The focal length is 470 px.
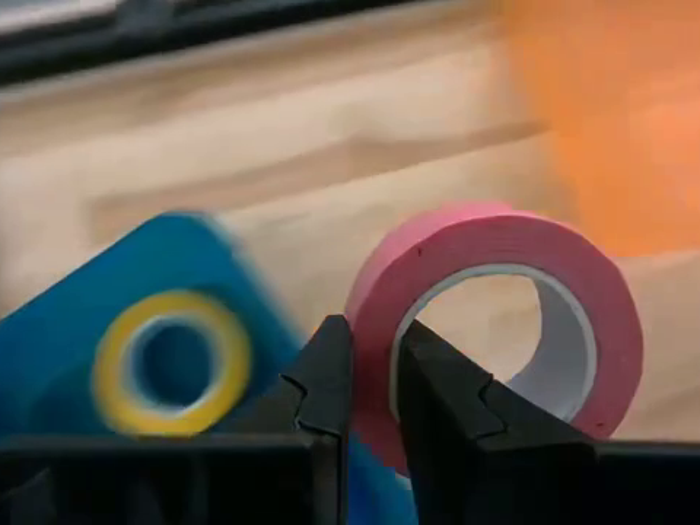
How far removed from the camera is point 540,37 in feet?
0.934

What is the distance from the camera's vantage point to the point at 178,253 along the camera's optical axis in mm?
171

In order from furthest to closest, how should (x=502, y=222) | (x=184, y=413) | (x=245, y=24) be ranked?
(x=245, y=24), (x=184, y=413), (x=502, y=222)

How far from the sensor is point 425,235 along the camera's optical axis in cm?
9.1

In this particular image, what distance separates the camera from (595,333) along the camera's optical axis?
9.4cm

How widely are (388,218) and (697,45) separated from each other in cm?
22.6

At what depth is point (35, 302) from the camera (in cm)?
15.7

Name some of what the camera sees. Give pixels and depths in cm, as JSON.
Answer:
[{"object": "pink tape roll", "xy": [486, 314], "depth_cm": 24.3}, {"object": "yellow tape roll", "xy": [172, 362], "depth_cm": 21.6}]

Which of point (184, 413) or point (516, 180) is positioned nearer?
point (184, 413)

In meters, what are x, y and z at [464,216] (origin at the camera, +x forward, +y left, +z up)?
(0.092, -0.022, 0.009)

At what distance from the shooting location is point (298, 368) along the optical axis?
78 millimetres

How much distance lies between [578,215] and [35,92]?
297mm

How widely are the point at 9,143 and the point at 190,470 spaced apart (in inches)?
10.56

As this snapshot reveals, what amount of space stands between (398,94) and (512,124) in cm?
6.6

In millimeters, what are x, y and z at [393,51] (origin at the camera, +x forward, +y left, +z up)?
(271, -24, 120)

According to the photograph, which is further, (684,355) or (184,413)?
(684,355)

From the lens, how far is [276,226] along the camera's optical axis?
0.240 metres

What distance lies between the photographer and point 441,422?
7.3 centimetres
